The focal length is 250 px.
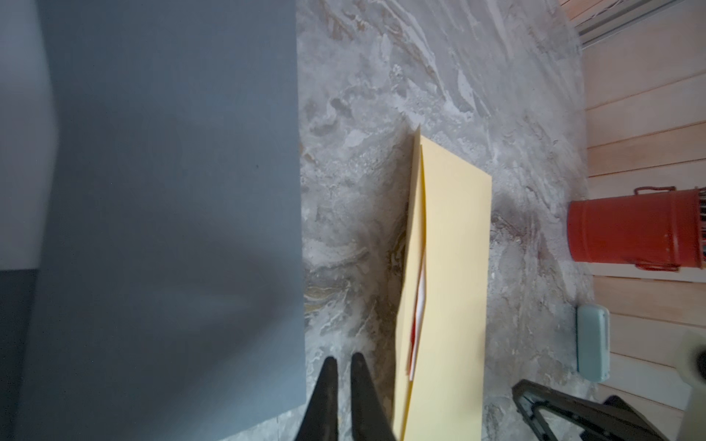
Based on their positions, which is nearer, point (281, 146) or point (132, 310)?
point (132, 310)

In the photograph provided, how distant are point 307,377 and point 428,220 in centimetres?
12.1

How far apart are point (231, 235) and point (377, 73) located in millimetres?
128

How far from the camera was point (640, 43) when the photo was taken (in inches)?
17.01

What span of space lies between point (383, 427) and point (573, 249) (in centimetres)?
44.8

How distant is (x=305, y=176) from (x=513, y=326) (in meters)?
0.262

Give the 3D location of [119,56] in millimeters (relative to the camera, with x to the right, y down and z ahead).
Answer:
(-80, -56, 87)

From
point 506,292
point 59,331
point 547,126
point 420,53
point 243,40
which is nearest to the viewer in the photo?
point 59,331

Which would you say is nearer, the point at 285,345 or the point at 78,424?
the point at 78,424

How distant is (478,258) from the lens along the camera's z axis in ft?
0.712

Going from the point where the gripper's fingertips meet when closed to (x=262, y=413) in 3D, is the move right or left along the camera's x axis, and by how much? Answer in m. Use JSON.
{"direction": "left", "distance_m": 0.038}

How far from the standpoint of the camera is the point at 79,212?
0.080m

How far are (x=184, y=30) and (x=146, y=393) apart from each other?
0.423 feet

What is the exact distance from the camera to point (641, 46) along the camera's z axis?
1.415 feet

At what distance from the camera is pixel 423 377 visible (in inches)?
6.67

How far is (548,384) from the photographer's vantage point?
0.307 meters

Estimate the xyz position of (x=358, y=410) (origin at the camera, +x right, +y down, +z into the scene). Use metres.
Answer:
(0.003, 0.049, 0.070)

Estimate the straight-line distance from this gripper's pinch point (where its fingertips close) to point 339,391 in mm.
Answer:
51

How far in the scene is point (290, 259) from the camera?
4.73 inches

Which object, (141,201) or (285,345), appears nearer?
(141,201)

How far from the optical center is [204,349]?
0.323 ft

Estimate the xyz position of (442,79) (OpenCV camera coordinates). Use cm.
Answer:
(7.7, -10.9, 19.9)

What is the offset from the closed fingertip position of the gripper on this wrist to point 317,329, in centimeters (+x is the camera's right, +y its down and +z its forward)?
(-1.5, 0.0, 3.2)

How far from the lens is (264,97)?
0.380 feet

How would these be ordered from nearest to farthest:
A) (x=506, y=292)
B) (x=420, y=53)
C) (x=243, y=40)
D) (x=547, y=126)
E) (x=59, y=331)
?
(x=59, y=331), (x=243, y=40), (x=420, y=53), (x=506, y=292), (x=547, y=126)

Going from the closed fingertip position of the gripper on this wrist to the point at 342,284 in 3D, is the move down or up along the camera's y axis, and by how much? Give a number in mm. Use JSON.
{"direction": "up", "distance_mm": 20}

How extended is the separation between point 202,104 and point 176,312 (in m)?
0.078
